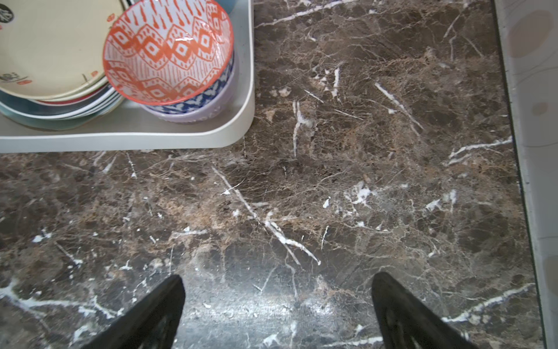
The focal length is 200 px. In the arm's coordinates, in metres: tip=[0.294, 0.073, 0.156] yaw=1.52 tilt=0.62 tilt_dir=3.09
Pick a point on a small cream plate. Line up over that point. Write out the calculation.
Small cream plate: at (51, 45)
Spot straight below the gripper: (277, 236)
Gap right in the image ≈ -0.260 m
Gap up in the image ≈ 0.206 m
Image right, in the arm's axes = (cos(yaw), sin(yaw)) = (cos(1.52), sin(1.52)) = (0.051, 0.999)
Image up, in the arm's axes = (-sin(yaw), cos(yaw)) = (-0.999, 0.051)
Move = gap right · image right + gap up · image up = -0.260 · (0.051, 0.999) + 0.206 · (-0.999, 0.051) = (-0.219, -0.249) m
Target = tip + move = (0.294, 0.073) + (-0.219, -0.249) = (0.075, -0.176) m
Length of the move = √((-0.219)² + (-0.249)²) = 0.332 m
Lined up already (within 0.02 m)? 0.332 ≥ 0.02, so no
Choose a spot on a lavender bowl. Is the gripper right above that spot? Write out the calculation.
Lavender bowl: at (208, 111)
Spot straight below the gripper: (277, 236)
Gap right in the image ≈ -0.066 m
Gap up in the image ≈ 0.120 m
Image right, in the arm's axes = (cos(yaw), sin(yaw)) = (cos(1.52), sin(1.52)) = (0.051, 0.999)
Image up, in the arm's axes = (-sin(yaw), cos(yaw)) = (-0.999, 0.051)
Move = gap right · image right + gap up · image up = -0.066 · (0.051, 0.999) + 0.120 · (-0.999, 0.051) = (-0.123, -0.060) m
Target = tip + move = (0.294, 0.073) + (-0.123, -0.060) = (0.171, 0.013) m
Length of the move = √((-0.123)² + (-0.060)²) = 0.137 m
Lined up (within 0.02 m)? 0.137 ≥ 0.02, so no
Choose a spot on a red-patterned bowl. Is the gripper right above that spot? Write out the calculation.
Red-patterned bowl: at (169, 51)
Spot straight below the gripper: (277, 236)
Gap right in the image ≈ -0.117 m
Gap up in the image ≈ 0.189 m
Image right, in the arm's axes = (cos(yaw), sin(yaw)) = (cos(1.52), sin(1.52)) = (0.051, 0.999)
Image up, in the arm's axes = (-sin(yaw), cos(yaw)) = (-0.999, 0.051)
Move = gap right · image right + gap up · image up = -0.117 · (0.051, 0.999) + 0.189 · (-0.999, 0.051) = (-0.195, -0.107) m
Target = tip + move = (0.294, 0.073) + (-0.195, -0.107) = (0.099, -0.034) m
Length of the move = √((-0.195)² + (-0.107)²) = 0.222 m
Lined up (within 0.02 m)? 0.222 ≥ 0.02, so no
